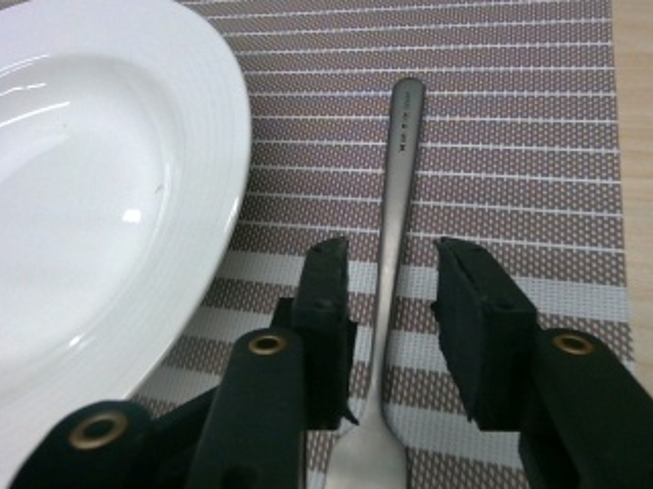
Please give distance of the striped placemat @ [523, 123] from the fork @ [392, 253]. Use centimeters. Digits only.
7.2
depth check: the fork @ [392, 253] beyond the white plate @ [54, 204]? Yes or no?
no
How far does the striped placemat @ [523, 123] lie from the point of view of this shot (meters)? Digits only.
0.162
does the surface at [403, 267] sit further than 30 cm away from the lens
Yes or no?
no
